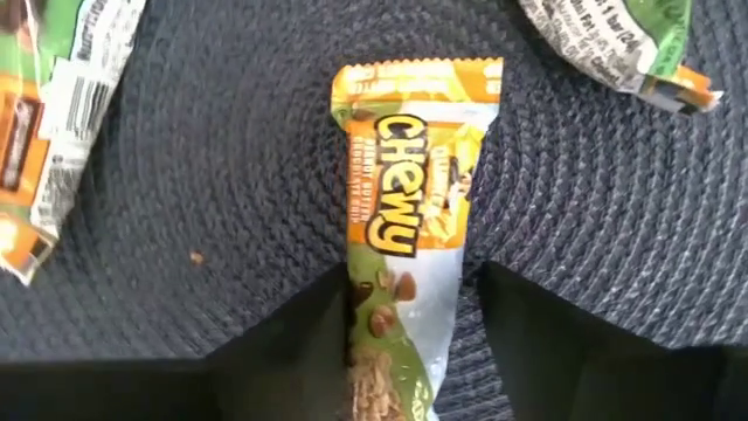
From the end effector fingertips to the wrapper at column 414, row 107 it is 4.7 cm.
